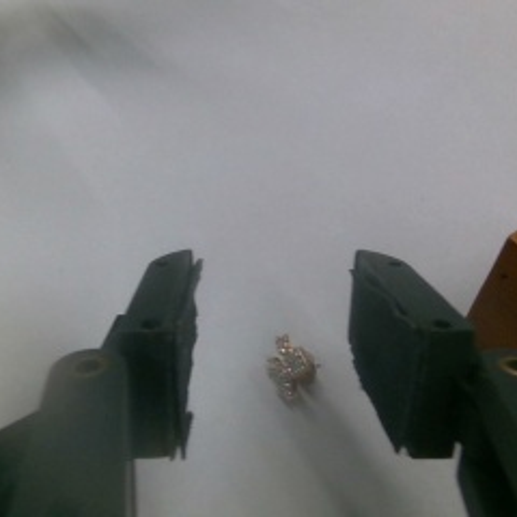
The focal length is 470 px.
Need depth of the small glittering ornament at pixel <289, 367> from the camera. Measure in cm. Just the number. 13.6
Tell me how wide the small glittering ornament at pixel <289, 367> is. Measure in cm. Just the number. 1.3
